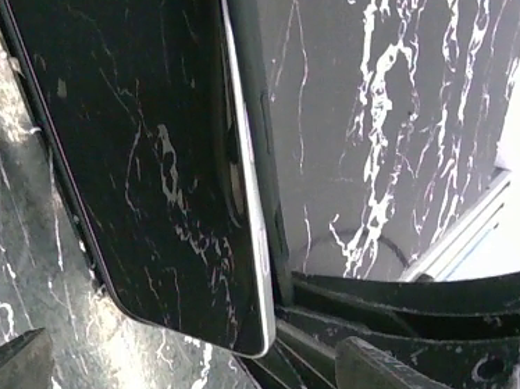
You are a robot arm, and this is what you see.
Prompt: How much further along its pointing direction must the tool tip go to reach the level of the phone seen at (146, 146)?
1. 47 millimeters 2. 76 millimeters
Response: 1.

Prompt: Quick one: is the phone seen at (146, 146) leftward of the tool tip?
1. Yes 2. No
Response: 1.

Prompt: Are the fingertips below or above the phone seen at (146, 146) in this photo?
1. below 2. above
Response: 1.

